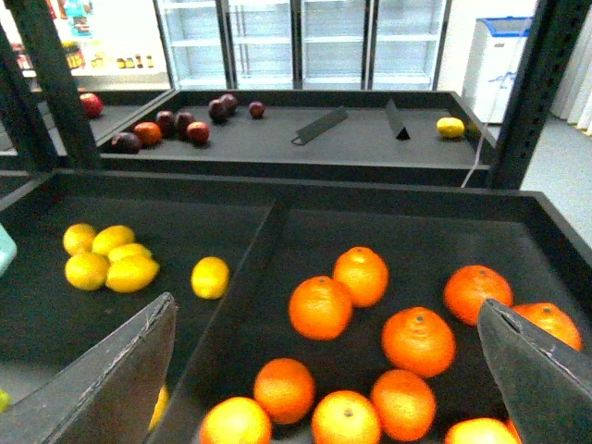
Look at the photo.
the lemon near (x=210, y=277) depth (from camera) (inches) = 25
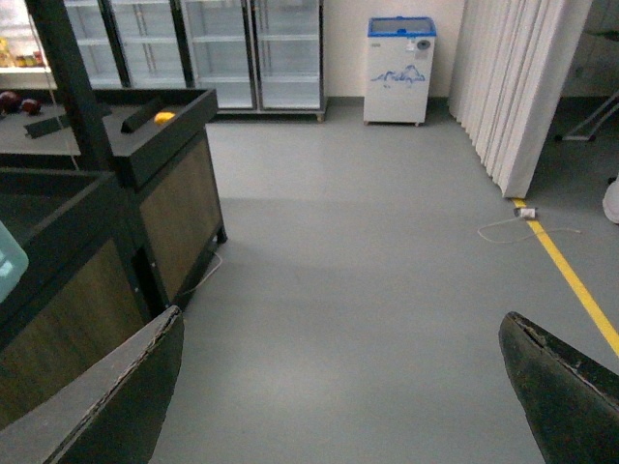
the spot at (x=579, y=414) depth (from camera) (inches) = 3
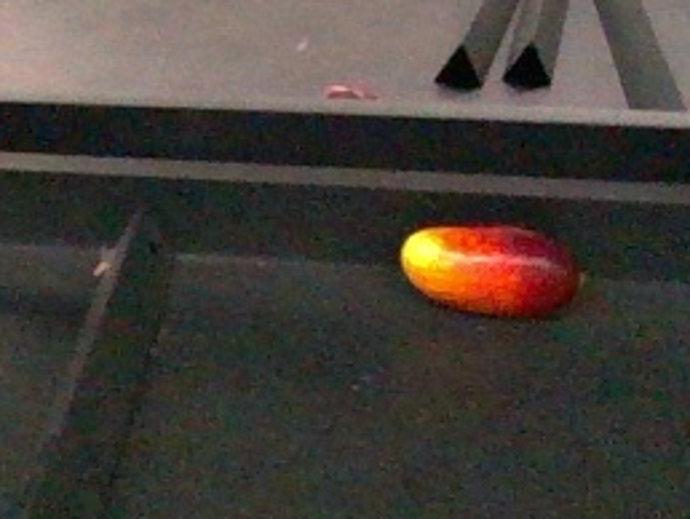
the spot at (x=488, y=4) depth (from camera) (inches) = 48
